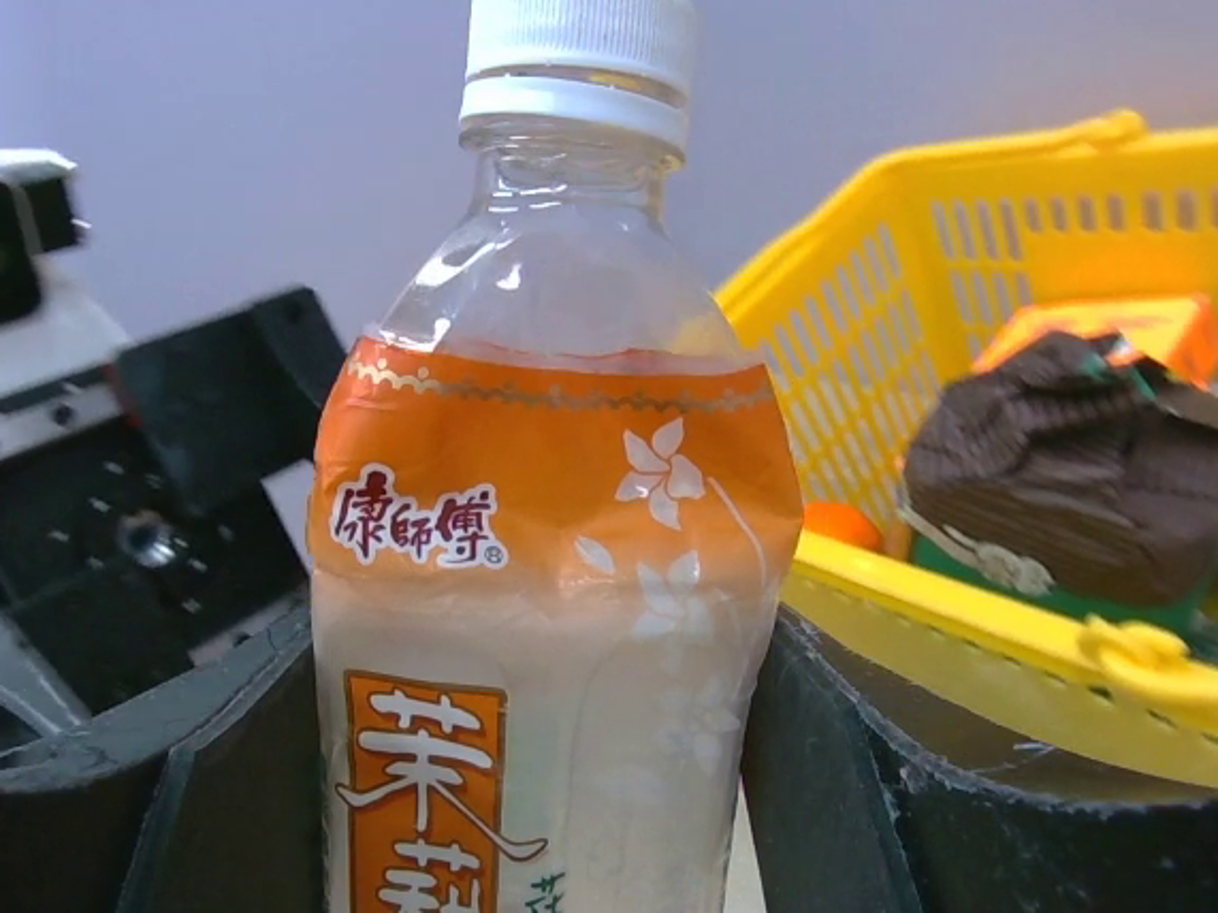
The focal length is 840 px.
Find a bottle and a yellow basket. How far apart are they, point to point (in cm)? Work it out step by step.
Bottle: at (557, 513), depth ≈ 9.6 cm
Yellow basket: at (869, 306), depth ≈ 56.0 cm
Gap across the image ≈ 24.9 cm
Depth gap = 56.0 - 9.6 = 46.4 cm
Straight-line distance = √(gap across the image² + depth gap²) = √(24.9² + 46.4²) = 52.7 cm
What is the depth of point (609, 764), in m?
0.101
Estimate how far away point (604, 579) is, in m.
0.097
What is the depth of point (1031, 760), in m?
0.070
